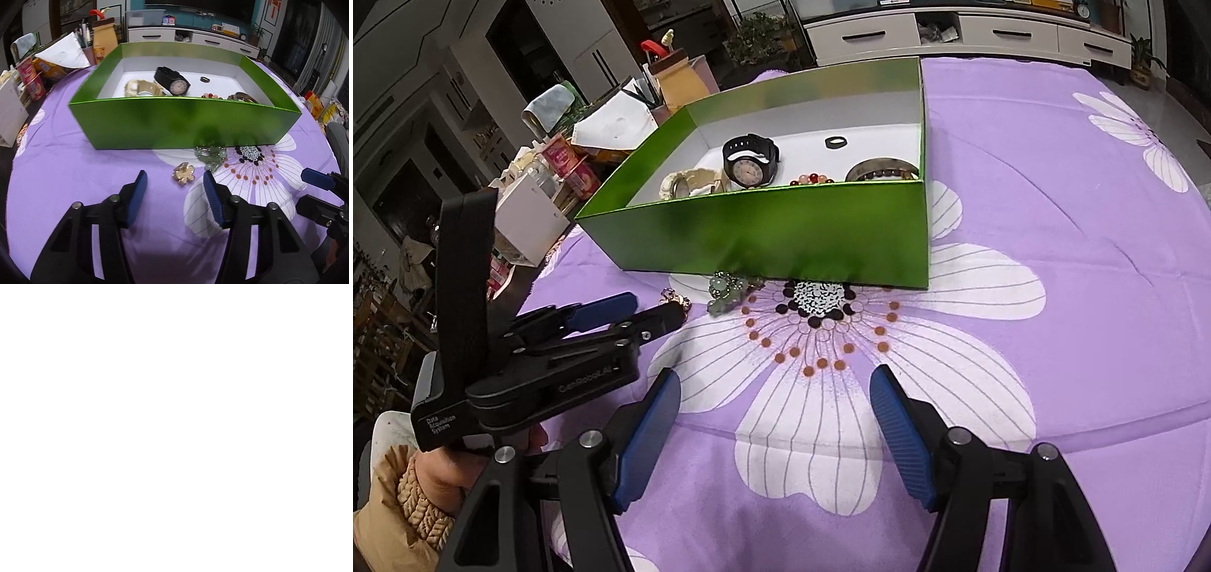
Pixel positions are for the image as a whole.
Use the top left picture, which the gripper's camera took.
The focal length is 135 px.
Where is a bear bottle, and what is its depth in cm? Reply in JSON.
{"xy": [103, 41], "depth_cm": 23.9}
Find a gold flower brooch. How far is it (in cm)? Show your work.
Position in the image: (183, 173)
Edges: (178, 166), (190, 183)
Size in pixels = √((190 − 178)² + (183 − 166)²) = 21 px
Real size ≈ 2.1 cm
Distance = focal length × real size ÷ size in pixels = 135 × 2.1 ÷ 21 = 13.5 cm
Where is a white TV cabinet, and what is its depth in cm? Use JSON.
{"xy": [192, 37], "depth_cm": 140.5}
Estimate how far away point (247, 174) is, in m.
0.144
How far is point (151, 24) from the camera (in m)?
1.220
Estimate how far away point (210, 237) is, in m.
0.100
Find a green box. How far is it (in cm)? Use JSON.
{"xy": [170, 122], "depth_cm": 12.0}
